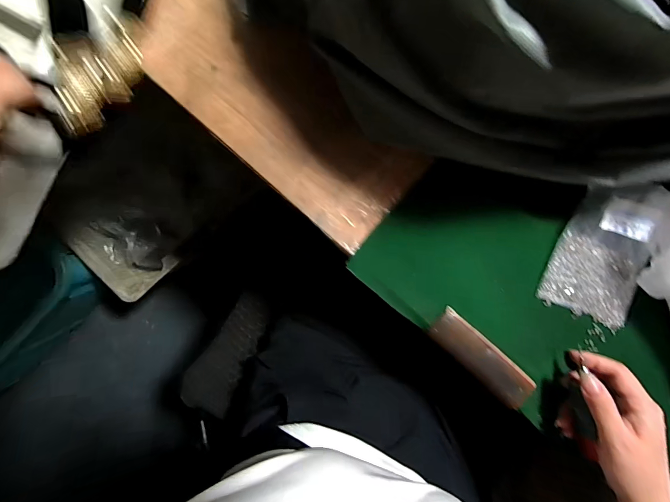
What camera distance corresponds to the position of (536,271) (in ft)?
1.086

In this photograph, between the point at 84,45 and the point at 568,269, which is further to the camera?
the point at 568,269

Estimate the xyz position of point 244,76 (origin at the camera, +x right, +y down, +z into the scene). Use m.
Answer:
(-0.086, -0.169, 0.332)

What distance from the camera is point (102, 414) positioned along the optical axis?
3.854 feet

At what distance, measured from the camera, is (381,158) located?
32.5 cm

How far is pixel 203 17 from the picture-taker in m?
0.328

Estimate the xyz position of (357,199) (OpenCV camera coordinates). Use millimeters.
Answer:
(23, -51, 337)

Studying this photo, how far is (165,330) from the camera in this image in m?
1.162

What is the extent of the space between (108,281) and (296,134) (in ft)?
2.355

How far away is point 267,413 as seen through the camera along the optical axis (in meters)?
0.456

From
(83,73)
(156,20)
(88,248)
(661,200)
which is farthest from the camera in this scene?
(88,248)

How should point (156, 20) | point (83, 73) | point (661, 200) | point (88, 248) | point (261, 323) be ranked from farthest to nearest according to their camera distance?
point (88, 248) → point (261, 323) → point (156, 20) → point (661, 200) → point (83, 73)

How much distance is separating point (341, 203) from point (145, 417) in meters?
1.205

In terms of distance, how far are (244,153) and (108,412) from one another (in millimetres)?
1209

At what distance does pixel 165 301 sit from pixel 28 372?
0.405 metres

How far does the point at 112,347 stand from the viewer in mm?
1159

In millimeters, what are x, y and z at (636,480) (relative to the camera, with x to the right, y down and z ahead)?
(245, 185, 277)

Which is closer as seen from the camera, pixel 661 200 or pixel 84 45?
pixel 84 45

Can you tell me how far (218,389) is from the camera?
60.8cm

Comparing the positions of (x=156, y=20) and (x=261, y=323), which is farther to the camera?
(x=261, y=323)

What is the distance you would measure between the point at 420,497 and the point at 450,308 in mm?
155

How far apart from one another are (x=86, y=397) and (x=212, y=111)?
120.6 centimetres

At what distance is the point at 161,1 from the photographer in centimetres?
32.4
